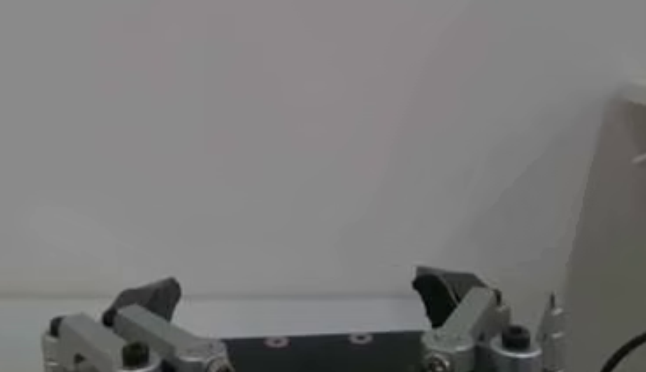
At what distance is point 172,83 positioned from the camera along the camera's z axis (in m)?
0.522

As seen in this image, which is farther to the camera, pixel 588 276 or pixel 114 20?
pixel 588 276

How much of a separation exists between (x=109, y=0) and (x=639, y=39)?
484 millimetres

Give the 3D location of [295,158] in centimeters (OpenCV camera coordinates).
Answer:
(-2.7, -2.6, 55.3)

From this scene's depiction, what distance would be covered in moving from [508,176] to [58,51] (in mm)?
438

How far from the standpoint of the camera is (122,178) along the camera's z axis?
542 millimetres

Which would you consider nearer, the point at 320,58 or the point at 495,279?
the point at 320,58

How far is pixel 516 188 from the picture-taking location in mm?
582

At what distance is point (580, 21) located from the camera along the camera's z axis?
21.31 inches

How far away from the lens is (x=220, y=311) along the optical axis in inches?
21.66

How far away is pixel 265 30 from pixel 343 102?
9.7 centimetres

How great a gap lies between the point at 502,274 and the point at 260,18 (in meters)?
0.346

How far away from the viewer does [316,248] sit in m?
0.580

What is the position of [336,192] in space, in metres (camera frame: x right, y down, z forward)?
(0.011, 0.005, 0.566)

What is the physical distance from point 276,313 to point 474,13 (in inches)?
12.99

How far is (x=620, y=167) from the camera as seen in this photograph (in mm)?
576

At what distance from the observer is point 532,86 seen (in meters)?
0.555

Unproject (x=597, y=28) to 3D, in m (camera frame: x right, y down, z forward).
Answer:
(0.249, -0.144, 0.544)

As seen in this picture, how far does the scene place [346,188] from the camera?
56.6cm

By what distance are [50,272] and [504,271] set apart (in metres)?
0.453

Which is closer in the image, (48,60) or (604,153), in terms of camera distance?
(48,60)
